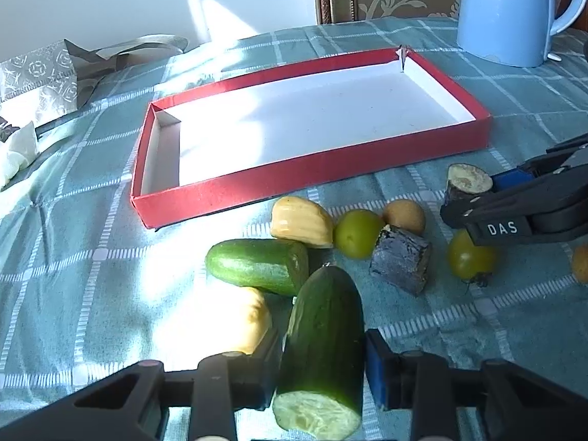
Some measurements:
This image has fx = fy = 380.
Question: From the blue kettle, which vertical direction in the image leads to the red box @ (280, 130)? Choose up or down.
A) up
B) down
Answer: B)

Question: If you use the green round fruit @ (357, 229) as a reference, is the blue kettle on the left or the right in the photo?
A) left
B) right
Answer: B)

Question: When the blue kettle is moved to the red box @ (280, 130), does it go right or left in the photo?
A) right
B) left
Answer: B)

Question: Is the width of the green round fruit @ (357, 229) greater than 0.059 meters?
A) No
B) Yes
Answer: A)

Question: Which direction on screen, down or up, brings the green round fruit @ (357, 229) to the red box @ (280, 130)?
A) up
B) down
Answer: A)

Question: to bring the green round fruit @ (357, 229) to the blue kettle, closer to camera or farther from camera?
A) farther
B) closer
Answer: A)

